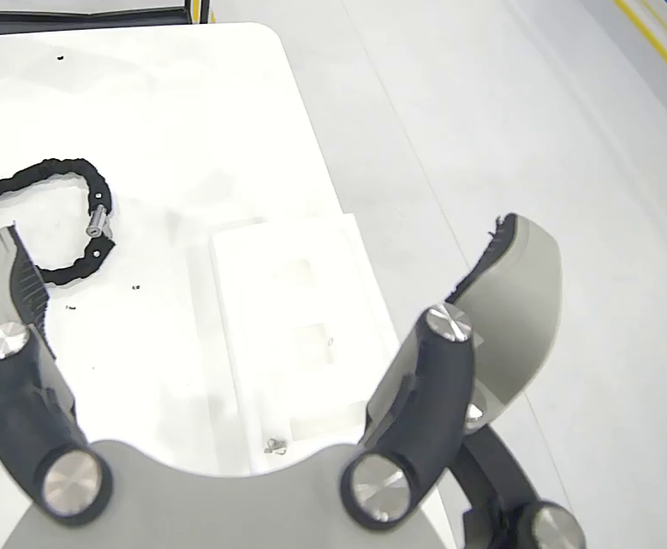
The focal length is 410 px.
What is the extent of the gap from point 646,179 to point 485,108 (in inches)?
30.15

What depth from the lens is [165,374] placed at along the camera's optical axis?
48.0 cm

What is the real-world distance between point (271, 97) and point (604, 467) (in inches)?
55.31

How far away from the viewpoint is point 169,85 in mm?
590

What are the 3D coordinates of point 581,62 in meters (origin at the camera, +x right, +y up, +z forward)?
(1.209, 1.019, 2.037)

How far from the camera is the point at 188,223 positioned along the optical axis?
539mm

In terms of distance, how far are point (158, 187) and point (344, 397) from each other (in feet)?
1.207

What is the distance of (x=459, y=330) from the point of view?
0.299 feet

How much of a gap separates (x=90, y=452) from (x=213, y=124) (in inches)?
24.22

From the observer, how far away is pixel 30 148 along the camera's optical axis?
484 millimetres

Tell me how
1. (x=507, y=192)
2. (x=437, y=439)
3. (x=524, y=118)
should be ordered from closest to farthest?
1. (x=437, y=439)
2. (x=507, y=192)
3. (x=524, y=118)

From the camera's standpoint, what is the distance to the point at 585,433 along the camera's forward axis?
1383mm

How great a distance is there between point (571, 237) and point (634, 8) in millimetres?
1832

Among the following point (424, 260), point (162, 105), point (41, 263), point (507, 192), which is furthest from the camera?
point (507, 192)

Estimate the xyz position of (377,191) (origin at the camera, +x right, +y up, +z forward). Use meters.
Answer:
(0.141, 0.281, 1.407)

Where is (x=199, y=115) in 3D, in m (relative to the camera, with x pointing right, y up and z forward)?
(-0.211, 0.250, 0.592)

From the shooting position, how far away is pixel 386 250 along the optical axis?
135.4 centimetres

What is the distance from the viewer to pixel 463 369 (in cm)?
8.8

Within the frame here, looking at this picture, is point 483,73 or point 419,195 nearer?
point 419,195

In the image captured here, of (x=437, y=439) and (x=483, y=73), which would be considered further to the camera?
(x=483, y=73)

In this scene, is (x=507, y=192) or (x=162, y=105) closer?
(x=162, y=105)

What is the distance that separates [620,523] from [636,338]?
57.6 cm

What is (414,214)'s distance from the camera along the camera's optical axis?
143.0 centimetres
